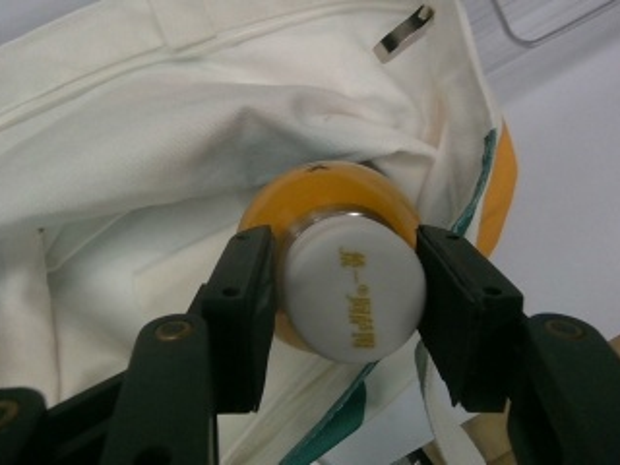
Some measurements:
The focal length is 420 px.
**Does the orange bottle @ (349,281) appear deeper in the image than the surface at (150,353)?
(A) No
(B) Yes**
(B) Yes

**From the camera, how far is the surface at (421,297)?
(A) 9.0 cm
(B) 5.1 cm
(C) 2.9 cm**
(A) 9.0 cm

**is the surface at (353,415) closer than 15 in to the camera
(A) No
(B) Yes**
(B) Yes

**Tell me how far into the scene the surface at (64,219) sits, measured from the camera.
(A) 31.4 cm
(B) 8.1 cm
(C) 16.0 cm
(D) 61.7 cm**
(C) 16.0 cm

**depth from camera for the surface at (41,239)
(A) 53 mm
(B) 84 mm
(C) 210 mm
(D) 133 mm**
(C) 210 mm

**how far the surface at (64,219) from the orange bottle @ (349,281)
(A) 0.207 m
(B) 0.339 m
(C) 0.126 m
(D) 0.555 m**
(C) 0.126 m

